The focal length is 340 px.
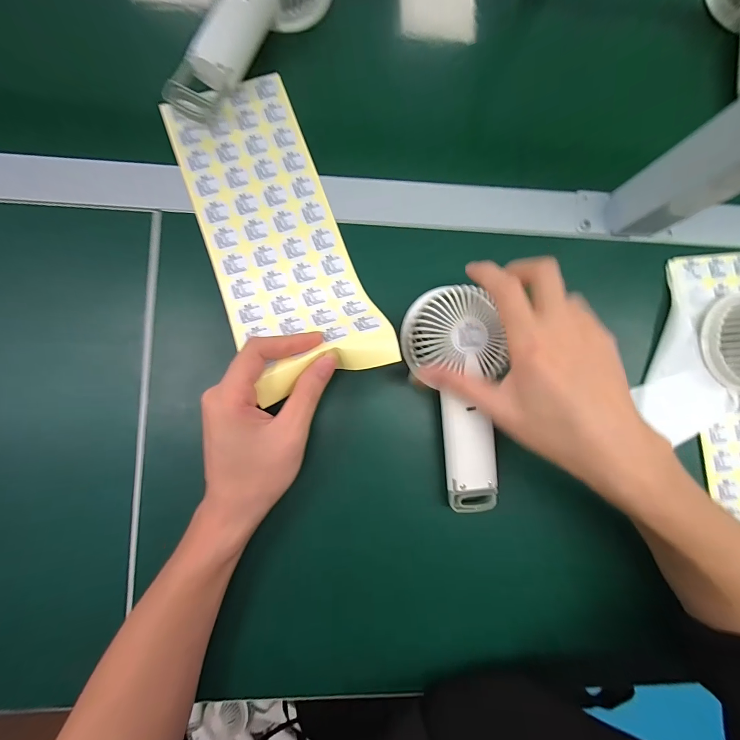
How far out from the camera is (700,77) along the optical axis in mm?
363

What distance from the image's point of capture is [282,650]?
270 mm

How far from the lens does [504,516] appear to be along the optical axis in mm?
323

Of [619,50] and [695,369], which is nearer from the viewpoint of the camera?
[695,369]

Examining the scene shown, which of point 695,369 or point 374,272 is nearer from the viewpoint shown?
point 695,369

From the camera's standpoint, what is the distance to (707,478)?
0.310 meters

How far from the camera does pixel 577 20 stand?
45.5 centimetres

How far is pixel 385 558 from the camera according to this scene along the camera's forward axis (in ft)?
1.028

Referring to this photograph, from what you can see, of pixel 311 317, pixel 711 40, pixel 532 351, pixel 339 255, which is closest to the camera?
pixel 532 351

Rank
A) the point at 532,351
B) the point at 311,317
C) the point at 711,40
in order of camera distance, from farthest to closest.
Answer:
the point at 711,40 → the point at 311,317 → the point at 532,351

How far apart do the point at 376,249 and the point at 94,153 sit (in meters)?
0.493

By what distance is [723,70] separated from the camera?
1.141ft

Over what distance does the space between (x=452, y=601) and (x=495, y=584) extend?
42 mm

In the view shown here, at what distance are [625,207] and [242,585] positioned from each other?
1.533ft

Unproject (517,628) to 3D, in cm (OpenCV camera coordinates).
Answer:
(12.7, 22.2, 29.0)

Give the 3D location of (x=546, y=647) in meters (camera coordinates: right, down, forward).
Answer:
(0.146, 0.229, 0.279)

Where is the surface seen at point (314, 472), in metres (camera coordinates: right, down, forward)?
(-0.050, 0.092, 0.303)

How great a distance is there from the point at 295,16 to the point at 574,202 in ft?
1.016

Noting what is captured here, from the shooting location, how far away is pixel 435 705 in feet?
0.807

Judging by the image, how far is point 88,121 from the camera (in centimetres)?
53.6

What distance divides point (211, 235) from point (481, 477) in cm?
30.3

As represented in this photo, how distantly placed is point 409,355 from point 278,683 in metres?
0.281

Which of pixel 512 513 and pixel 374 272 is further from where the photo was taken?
pixel 374 272
